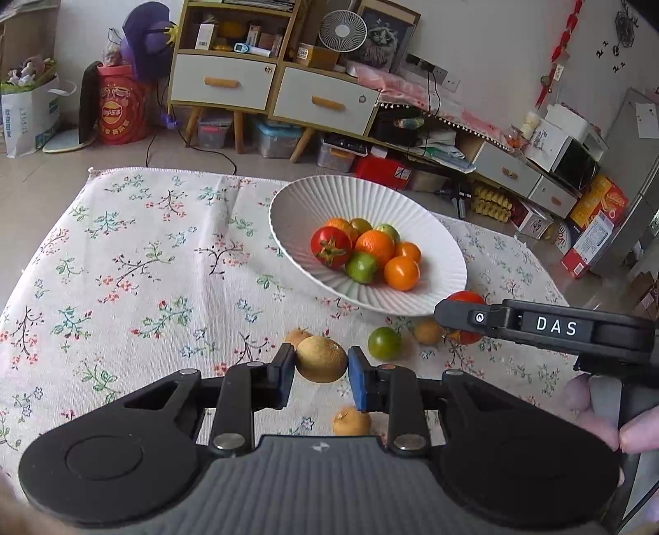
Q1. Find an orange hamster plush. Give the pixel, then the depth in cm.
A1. I don't see any orange hamster plush in this image.

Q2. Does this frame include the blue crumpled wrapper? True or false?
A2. False

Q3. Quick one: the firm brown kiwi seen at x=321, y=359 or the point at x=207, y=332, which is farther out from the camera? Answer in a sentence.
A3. It would be the point at x=207, y=332.

